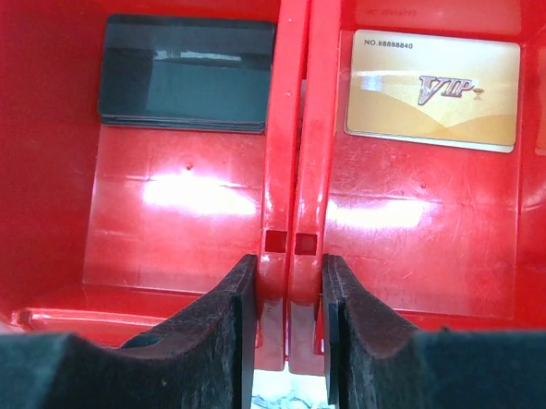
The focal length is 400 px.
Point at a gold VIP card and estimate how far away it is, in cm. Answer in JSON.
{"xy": [433, 84], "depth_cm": 20.8}
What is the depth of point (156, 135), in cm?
21.2
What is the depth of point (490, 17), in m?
0.198
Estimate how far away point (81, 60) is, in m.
0.194
